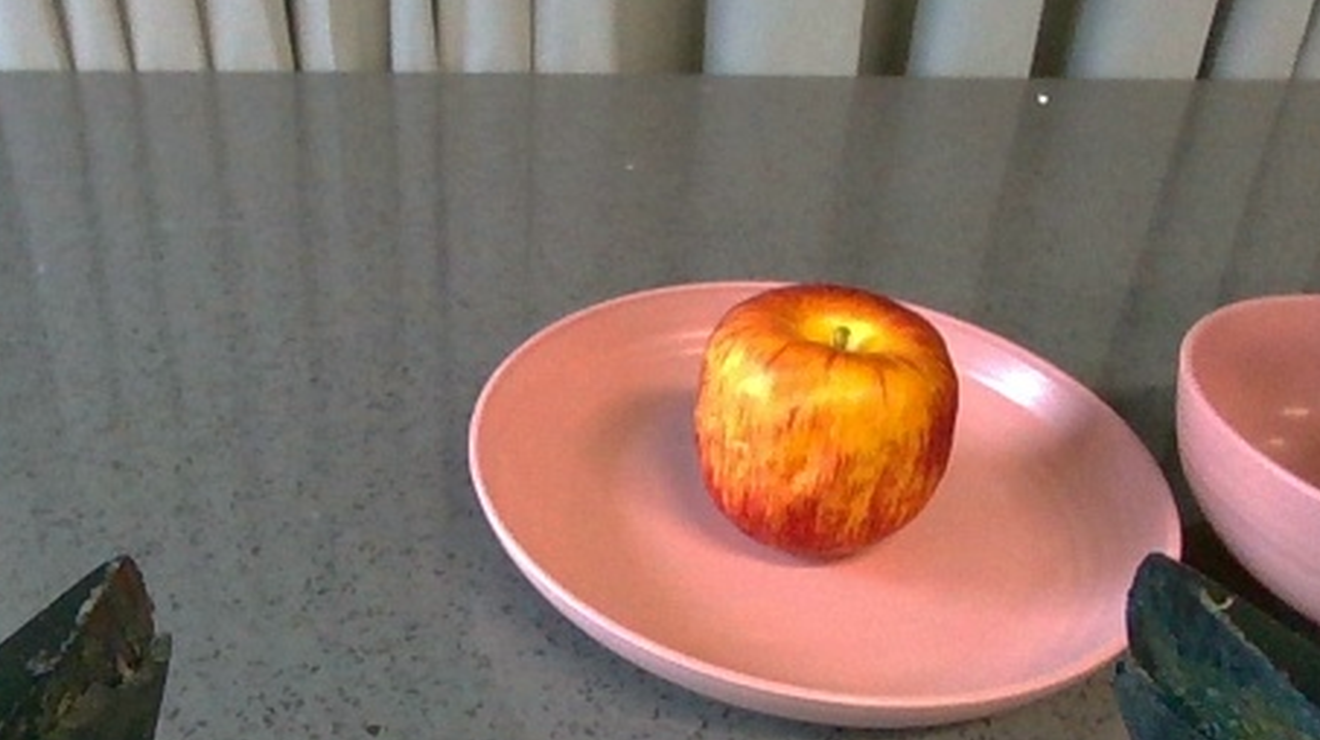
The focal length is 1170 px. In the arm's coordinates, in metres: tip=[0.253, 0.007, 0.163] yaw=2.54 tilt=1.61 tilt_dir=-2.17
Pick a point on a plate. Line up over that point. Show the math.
Plate: at (604, 514)
Spot straight below the gripper: below the picture
Error right in the picture ~ 0.020 m
Error up in the picture ~ 0.196 m
Picture right, in the arm's axes = (cos(yaw), sin(yaw)) = (cos(2.54), sin(2.54)) = (-0.824, 0.566)
Picture up, in the arm's axes = (-sin(yaw), cos(yaw)) = (-0.566, -0.824)
Move = error right * picture right + error up * picture up = 0.020 * (-0.824, 0.566) + 0.196 * (-0.566, -0.824) = (-0.127, -0.150) m
Goal = tip + move = (0.253, 0.007) + (-0.127, -0.150) = (0.126, -0.143) m
Length of the move = sqrt((-0.127)**2 + (-0.150)**2) = 0.197 m
Lined up before the move (within 0.02 m)? 0.197 >= 0.02, so no
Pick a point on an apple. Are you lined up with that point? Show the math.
Apple: at (829, 420)
Spot straight below the gripper: below the picture
Error right in the picture ~ 0.071 m
Error up in the picture ~ 0.165 m
Picture right, in the arm's axes = (cos(yaw), sin(yaw)) = (cos(2.54), sin(2.54)) = (-0.824, 0.566)
Picture up, in the arm's axes = (-sin(yaw), cos(yaw)) = (-0.566, -0.824)
Move = error right * picture right + error up * picture up = 0.071 * (-0.824, 0.566) + 0.165 * (-0.566, -0.824) = (-0.152, -0.096) m
Goal = tip + move = (0.253, 0.007) + (-0.152, -0.096) = (0.101, -0.089) m
Length of the move = sqrt((-0.152)**2 + (-0.096)**2) = 0.180 m
Lined up (within 0.02 m)? 0.180 >= 0.02, so no
